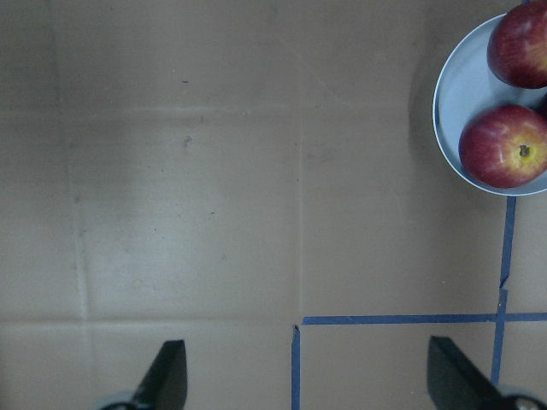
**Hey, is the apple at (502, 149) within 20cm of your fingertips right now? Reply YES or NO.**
NO.

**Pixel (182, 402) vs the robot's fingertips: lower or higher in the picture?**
Lower.

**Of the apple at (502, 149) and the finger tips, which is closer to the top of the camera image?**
The apple at (502, 149).

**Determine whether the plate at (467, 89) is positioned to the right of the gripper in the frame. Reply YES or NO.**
YES.

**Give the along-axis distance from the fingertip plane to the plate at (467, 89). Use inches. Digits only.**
10.5

